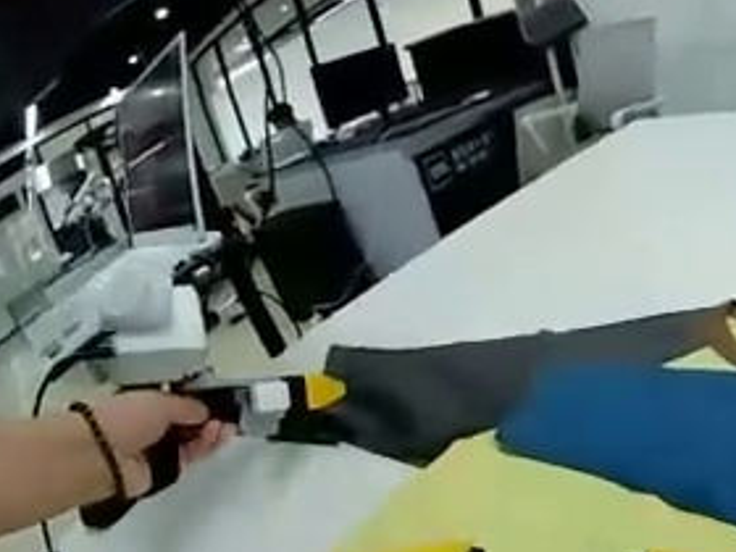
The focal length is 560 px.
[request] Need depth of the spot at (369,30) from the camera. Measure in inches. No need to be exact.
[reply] 176 inches.
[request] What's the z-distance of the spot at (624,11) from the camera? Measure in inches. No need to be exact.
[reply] Looks like 85 inches.
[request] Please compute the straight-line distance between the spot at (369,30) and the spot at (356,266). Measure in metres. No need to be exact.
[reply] Straight line: 2.69 metres.
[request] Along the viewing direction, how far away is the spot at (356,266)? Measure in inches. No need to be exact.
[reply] Somewhere near 108 inches.
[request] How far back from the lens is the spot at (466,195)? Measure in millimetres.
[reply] That's 2350 millimetres.
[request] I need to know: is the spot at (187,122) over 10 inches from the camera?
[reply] yes
